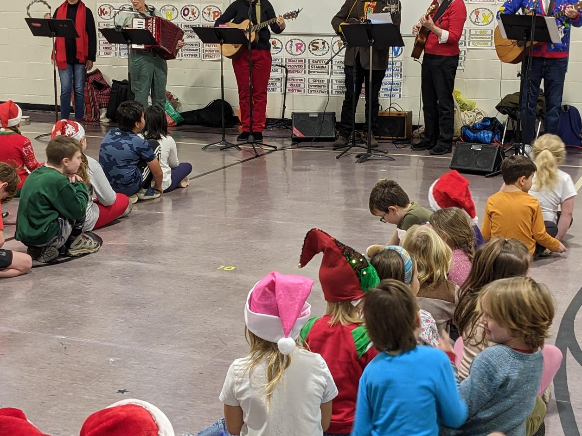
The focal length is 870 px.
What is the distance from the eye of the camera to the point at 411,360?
2.90 m

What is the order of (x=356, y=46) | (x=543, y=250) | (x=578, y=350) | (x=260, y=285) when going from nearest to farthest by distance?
(x=260, y=285) → (x=578, y=350) → (x=543, y=250) → (x=356, y=46)

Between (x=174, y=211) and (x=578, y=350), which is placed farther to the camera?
(x=174, y=211)

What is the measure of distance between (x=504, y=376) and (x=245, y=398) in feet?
2.94

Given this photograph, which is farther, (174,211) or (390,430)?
(174,211)

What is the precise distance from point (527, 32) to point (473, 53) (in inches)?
87.3

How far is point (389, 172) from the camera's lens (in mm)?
8713

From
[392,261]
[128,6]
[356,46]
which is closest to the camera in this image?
[392,261]

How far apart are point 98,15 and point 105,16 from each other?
12cm

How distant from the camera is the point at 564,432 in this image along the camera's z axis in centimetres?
363

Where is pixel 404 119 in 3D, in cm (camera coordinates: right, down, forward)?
(138, -120, 1060)

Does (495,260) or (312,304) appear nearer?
(495,260)

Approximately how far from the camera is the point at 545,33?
842 cm

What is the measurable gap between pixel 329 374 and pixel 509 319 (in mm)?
645

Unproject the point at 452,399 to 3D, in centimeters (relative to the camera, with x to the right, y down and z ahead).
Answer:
(54, 60, 293)

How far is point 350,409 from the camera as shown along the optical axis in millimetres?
3440

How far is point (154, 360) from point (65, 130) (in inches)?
127

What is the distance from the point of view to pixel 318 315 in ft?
16.3

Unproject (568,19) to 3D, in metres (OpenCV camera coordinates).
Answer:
(2.85, -2.04, 8.90)

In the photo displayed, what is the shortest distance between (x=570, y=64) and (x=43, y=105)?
7.61 meters

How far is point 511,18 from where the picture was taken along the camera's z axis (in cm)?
833

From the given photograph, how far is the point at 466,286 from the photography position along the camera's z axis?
12.3 feet

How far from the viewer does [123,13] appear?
1177cm
